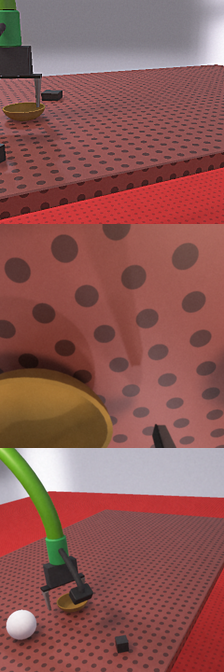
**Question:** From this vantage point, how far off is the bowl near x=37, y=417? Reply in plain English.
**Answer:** The bowl near x=37, y=417 lies at roughly 14.6 centimetres from the camera.

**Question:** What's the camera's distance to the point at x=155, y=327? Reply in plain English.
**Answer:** The image puts the point at x=155, y=327 at a depth of 11.9 centimetres.

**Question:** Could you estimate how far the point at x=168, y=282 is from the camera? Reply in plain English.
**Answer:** In camera coordinates, the point at x=168, y=282 has a depth of 10.6 centimetres.

